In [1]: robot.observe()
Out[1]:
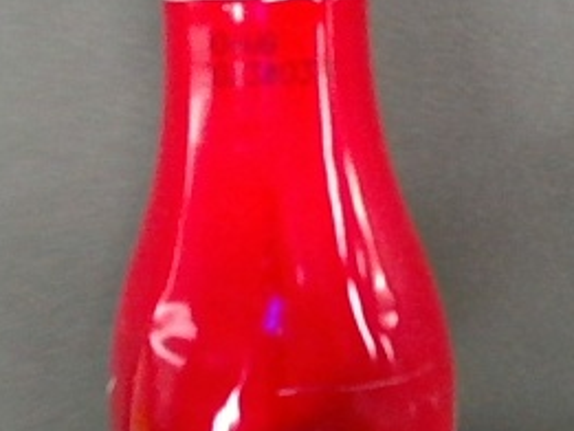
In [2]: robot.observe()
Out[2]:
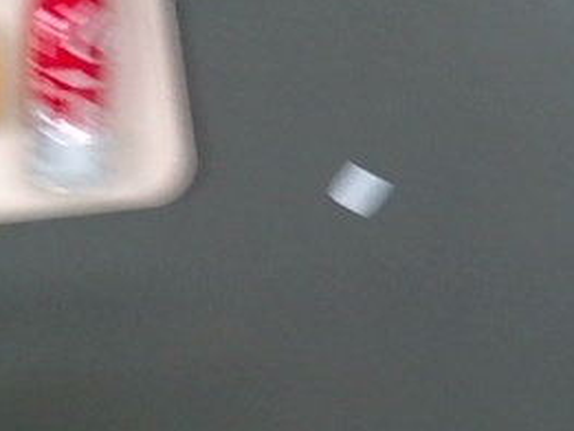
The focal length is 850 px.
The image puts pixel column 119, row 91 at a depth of 58 cm.
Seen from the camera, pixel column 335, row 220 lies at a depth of 59 cm.
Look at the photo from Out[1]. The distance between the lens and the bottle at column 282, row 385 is 11 cm.
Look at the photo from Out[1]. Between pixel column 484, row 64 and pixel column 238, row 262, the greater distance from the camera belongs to pixel column 484, row 64.
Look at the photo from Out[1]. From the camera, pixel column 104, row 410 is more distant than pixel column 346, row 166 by 4 cm.
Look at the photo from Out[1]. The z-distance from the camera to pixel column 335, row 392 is 11 cm.
